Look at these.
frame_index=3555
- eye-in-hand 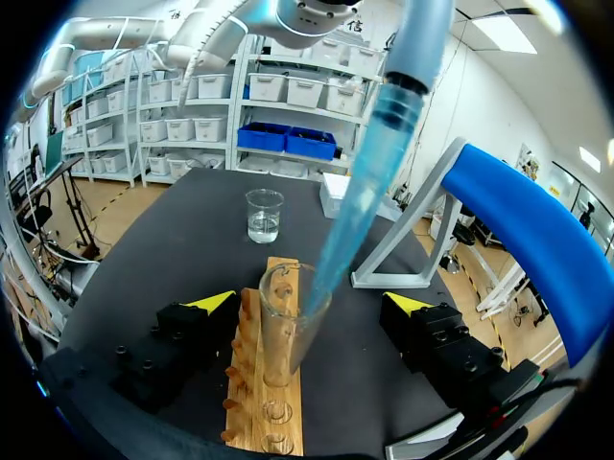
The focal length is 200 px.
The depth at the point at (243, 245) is 1 foot.
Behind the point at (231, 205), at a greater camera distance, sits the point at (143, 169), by 4 feet.
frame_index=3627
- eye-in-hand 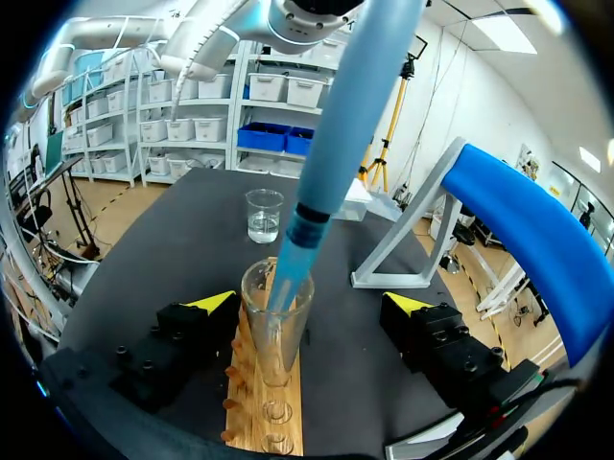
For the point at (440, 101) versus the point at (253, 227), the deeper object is the point at (440, 101).
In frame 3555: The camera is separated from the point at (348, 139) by 7 feet.
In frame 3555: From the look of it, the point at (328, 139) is 6 feet from the camera.
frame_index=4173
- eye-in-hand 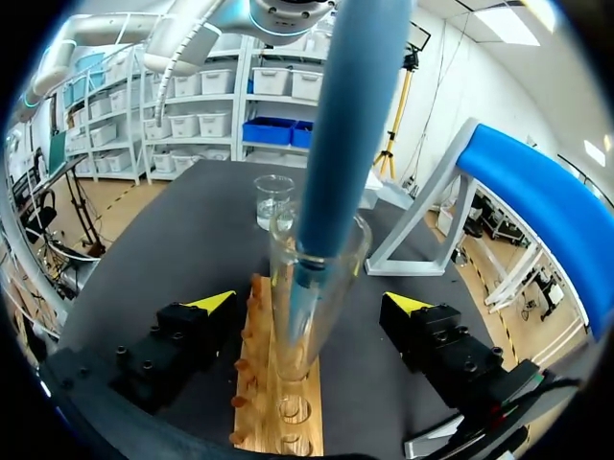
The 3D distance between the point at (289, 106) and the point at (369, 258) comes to 7 feet.
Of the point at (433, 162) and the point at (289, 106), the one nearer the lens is the point at (289, 106).
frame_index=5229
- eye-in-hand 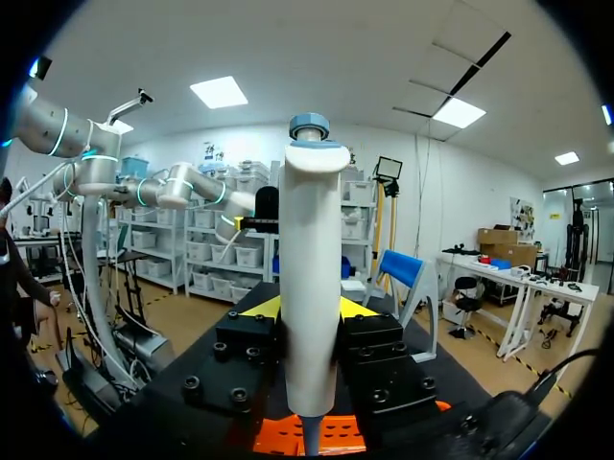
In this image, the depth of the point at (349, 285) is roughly 3 feet.
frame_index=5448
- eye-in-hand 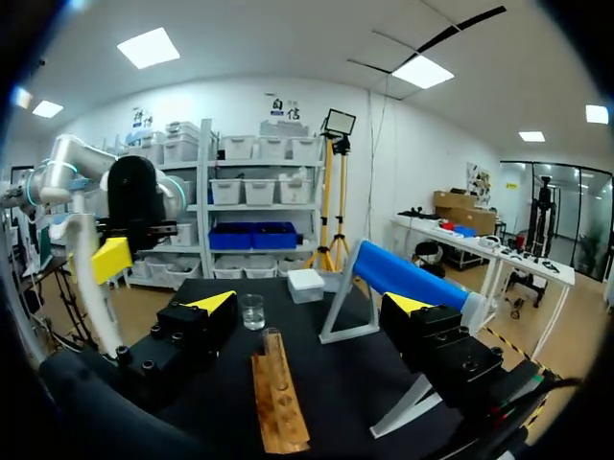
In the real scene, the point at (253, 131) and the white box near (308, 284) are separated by 7 feet, point to point.
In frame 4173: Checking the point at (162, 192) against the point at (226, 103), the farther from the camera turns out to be the point at (226, 103).
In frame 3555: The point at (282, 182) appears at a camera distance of 2 feet.
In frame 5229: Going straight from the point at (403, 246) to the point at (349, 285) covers 7 feet.
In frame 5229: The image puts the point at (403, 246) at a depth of 9 feet.
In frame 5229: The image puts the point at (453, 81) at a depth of 4 feet.
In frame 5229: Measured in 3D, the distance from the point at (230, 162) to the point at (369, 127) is 7 feet.
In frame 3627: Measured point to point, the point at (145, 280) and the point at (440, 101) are 10 feet apart.
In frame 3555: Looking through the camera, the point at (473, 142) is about 7 feet away.
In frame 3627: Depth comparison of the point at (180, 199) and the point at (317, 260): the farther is the point at (180, 199).
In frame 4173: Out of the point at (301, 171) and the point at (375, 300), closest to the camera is the point at (375, 300).
